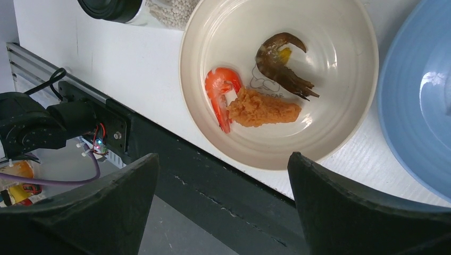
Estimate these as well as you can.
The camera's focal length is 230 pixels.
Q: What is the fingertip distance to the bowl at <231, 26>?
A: 160 mm
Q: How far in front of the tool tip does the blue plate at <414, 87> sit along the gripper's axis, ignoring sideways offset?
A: 61 mm
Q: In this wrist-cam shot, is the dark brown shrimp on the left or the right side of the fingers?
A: Right
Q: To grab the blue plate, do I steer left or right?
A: Right
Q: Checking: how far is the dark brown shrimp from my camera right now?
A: 230 mm
